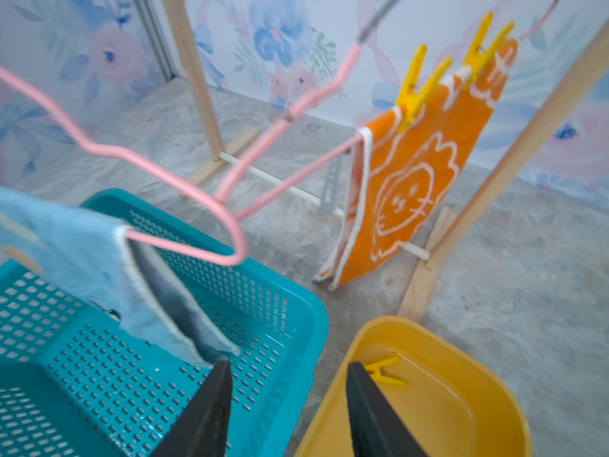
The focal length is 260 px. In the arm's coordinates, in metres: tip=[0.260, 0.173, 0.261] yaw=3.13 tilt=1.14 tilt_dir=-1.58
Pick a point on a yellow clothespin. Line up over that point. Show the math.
Yellow clothespin: at (399, 383)
Where the gripper would land: (299, 414)
Error right in the picture ≈ 0.115 m
Error up in the picture ≈ 0.034 m
Picture right, in the arm's axes = (cos(yaw), sin(yaw)) = (cos(3.13), sin(3.13)) = (-1.000, 0.012)
Picture up, in the arm's axes = (-sin(yaw), cos(yaw)) = (-0.012, -1.000)
Move = error right * picture right + error up * picture up = 0.115 * (-1.000, 0.012) + 0.034 * (-0.012, -1.000) = (-0.115, -0.033) m
Target = tip + move = (0.260, 0.173) + (-0.115, -0.033) = (0.145, 0.140) m
Length of the move = sqrt((-0.115)^2 + (-0.033)^2) = 0.120 m
Lined up before moving (within 0.02 m)? 0.120 >= 0.02, so no
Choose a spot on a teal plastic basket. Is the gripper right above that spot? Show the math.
Teal plastic basket: at (56, 386)
Where the gripper would land: (299, 414)
Error right in the picture ≈ -0.302 m
Error up in the picture ≈ 0.033 m
Picture right, in the arm's axes = (cos(yaw), sin(yaw)) = (cos(3.13), sin(3.13)) = (-1.000, 0.012)
Picture up, in the arm's axes = (-sin(yaw), cos(yaw)) = (-0.012, -1.000)
Move = error right * picture right + error up * picture up = -0.302 * (-1.000, 0.012) + 0.033 * (-0.012, -1.000) = (0.302, -0.037) m
Target = tip + move = (0.260, 0.173) + (0.302, -0.037) = (0.562, 0.136) m
Length of the move = sqrt(0.302^2 + (-0.037)^2) = 0.304 m
Lined up (within 0.02 m)? 0.304 >= 0.02, so no
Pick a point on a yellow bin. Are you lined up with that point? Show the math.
Yellow bin: at (457, 406)
Where the gripper would land: (299, 414)
Error right in the picture ≈ 0.179 m
Error up in the picture ≈ 0.014 m
Picture right, in the arm's axes = (cos(yaw), sin(yaw)) = (cos(3.13), sin(3.13)) = (-1.000, 0.012)
Picture up, in the arm's axes = (-sin(yaw), cos(yaw)) = (-0.012, -1.000)
Move = error right * picture right + error up * picture up = 0.179 * (-1.000, 0.012) + 0.014 * (-0.012, -1.000) = (-0.179, -0.012) m
Target = tip + move = (0.260, 0.173) + (-0.179, -0.012) = (0.081, 0.161) m
Length of the move = sqrt((-0.179)^2 + (-0.012)^2) = 0.179 m
Lined up (within 0.02 m)? 0.179 >= 0.02, so no
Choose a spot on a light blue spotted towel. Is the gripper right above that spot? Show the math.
Light blue spotted towel: at (71, 243)
Where the gripper would land: (299, 414)
Error right in the picture ≈ -0.149 m
Error up in the picture ≈ 0.077 m
Picture right, in the arm's axes = (cos(yaw), sin(yaw)) = (cos(3.13), sin(3.13)) = (-1.000, 0.012)
Picture up, in the arm's axes = (-sin(yaw), cos(yaw)) = (-0.012, -1.000)
Move = error right * picture right + error up * picture up = -0.149 * (-1.000, 0.012) + 0.077 * (-0.012, -1.000) = (0.148, -0.079) m
Target = tip + move = (0.260, 0.173) + (0.148, -0.079) = (0.408, 0.094) m
Length of the move = sqrt(0.148^2 + (-0.079)^2) = 0.168 m
Lined up (within 0.02 m)? 0.168 >= 0.02, so no
